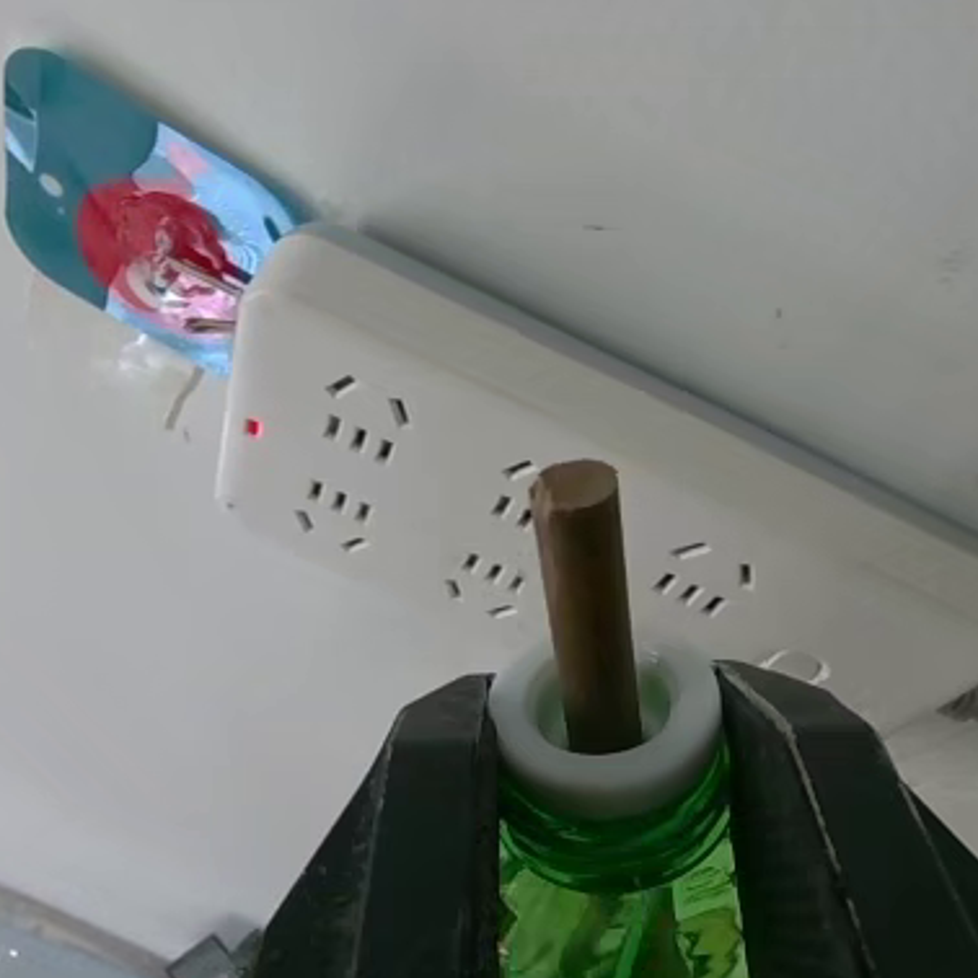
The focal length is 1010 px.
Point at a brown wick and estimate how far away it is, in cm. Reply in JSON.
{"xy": [586, 601], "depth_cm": 8.3}
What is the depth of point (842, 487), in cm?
21.5
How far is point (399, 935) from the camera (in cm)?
6.3
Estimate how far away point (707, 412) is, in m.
0.213
